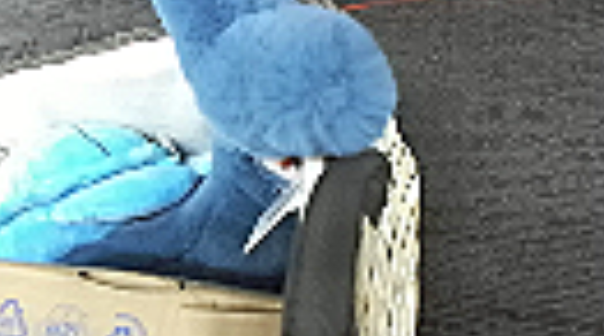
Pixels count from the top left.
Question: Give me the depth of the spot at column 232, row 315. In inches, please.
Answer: Depth: 5.9 in.

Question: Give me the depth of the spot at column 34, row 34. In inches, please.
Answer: Depth: 23.8 in.

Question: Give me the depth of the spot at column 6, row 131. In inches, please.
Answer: Depth: 12.1 in.

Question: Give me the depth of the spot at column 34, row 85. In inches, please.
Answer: Depth: 9.9 in.

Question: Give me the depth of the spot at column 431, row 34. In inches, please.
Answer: Depth: 13.7 in.

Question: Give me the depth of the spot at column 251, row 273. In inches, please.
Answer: Depth: 7.3 in.

